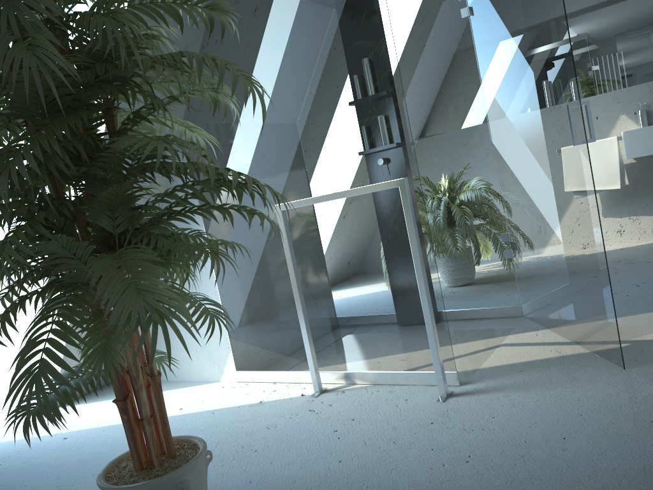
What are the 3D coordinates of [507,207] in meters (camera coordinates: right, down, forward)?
(0.96, -0.20, 3.00)

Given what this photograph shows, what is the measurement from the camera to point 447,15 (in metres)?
3.04

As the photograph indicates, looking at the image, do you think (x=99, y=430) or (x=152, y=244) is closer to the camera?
(x=152, y=244)

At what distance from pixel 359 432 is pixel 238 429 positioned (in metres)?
0.56

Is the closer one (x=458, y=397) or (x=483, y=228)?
(x=458, y=397)

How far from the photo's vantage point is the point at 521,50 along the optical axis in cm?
242

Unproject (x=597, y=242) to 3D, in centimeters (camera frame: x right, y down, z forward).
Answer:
(101, -1, 210)

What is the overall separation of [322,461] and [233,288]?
47.6 inches

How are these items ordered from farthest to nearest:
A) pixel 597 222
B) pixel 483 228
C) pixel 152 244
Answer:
pixel 483 228 → pixel 597 222 → pixel 152 244

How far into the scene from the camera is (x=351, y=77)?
230 centimetres

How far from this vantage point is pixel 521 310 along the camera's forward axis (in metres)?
3.10

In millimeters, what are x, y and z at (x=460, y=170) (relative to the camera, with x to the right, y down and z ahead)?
(745, -418, 3152)

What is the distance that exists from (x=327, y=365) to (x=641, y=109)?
11.0 feet

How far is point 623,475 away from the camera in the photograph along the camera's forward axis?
4.74 feet

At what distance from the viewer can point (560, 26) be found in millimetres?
2049

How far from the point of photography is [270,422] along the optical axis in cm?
230

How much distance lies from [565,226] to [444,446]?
43.0 inches

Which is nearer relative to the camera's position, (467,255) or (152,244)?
(152,244)

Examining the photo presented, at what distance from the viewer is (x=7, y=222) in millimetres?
1157

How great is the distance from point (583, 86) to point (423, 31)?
2.21 metres

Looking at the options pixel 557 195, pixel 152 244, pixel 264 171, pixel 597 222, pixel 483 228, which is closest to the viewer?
pixel 152 244

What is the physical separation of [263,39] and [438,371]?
159 centimetres

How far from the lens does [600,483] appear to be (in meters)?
1.43
